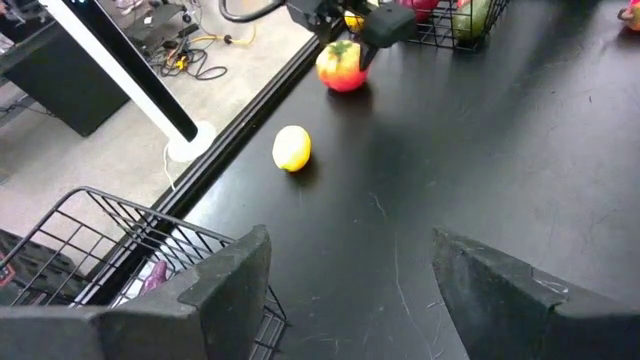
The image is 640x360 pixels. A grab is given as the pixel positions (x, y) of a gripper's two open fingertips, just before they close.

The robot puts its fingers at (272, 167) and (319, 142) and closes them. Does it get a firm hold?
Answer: Yes

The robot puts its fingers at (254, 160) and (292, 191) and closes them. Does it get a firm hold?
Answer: No

